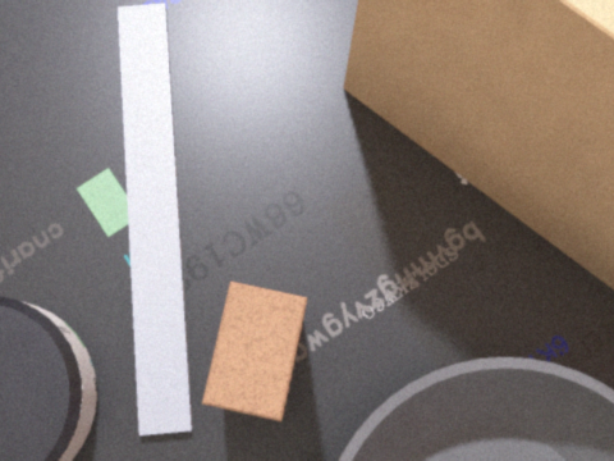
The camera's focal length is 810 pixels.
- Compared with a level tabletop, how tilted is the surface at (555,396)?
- 60 degrees.
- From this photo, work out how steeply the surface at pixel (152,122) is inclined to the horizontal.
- 0 degrees.
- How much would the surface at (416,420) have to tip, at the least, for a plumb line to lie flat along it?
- 43 degrees.
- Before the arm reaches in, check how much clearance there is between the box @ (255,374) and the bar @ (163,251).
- 1.4 cm.
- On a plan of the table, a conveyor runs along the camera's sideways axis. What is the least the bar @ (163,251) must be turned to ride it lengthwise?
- 85 degrees.
